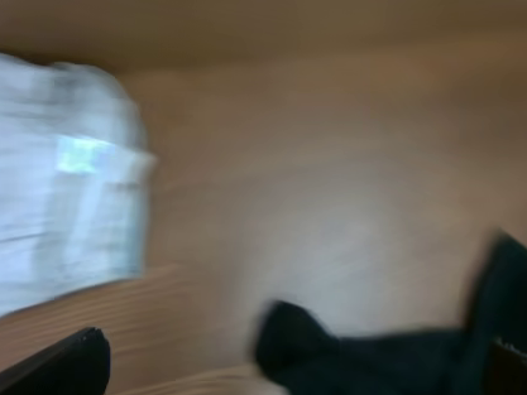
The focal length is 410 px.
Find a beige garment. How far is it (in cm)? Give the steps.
Position in the image: (6, 167)
Edges: (22, 61), (22, 308)
Apparent size = 308 - 61 = 247 px
Actual size ≈ 23.7 cm
Distance from the camera = focal length × actual size / apparent size = 410 × 23.7 / 247 = 39.3 cm
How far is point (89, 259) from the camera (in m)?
0.395
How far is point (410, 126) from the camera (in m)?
0.545
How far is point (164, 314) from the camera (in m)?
0.449
